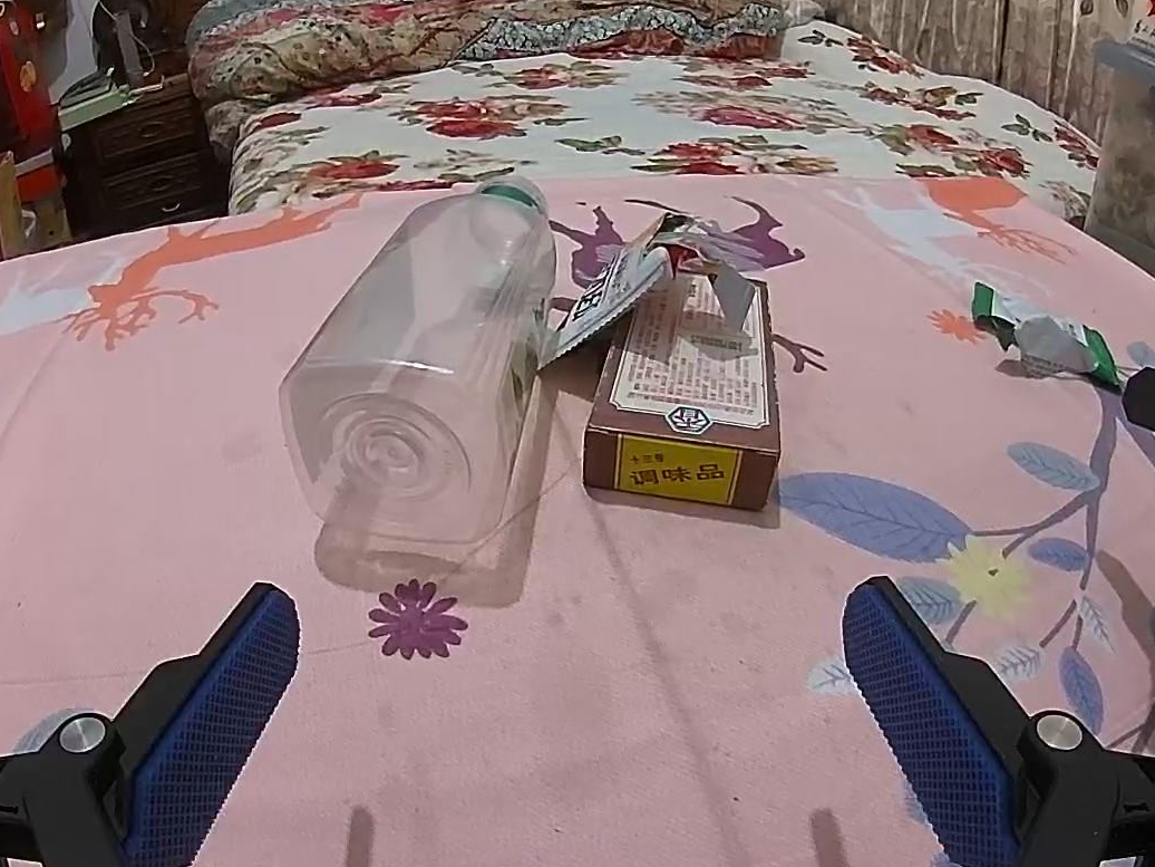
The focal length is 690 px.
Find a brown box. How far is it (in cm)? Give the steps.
Pixel: (682, 393)
Edges: (601, 375), (776, 398)
Size in pixels = √((776 − 601)² + (398 − 375)²) = 177 px
Actual size ≈ 5.8 cm
Distance = focal length × actual size ÷ size in pixels = 690 × 5.8 ÷ 177 = 22.6 cm
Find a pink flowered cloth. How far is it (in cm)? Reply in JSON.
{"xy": [571, 820], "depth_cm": 13.4}
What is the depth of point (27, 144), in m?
1.25
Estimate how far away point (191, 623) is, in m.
0.17
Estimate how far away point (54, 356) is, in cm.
28.5
